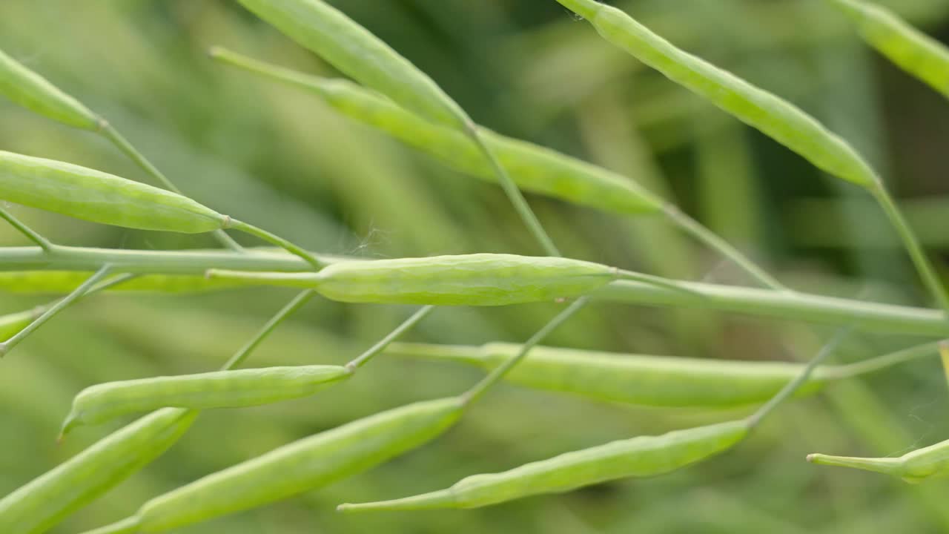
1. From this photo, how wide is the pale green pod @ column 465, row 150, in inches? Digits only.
0.2
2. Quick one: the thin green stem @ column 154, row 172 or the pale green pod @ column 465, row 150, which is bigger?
pale green pod
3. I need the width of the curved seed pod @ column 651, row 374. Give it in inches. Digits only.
0.2
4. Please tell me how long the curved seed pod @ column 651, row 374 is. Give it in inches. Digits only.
2.2
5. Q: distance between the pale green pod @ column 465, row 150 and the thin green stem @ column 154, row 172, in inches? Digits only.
1.3
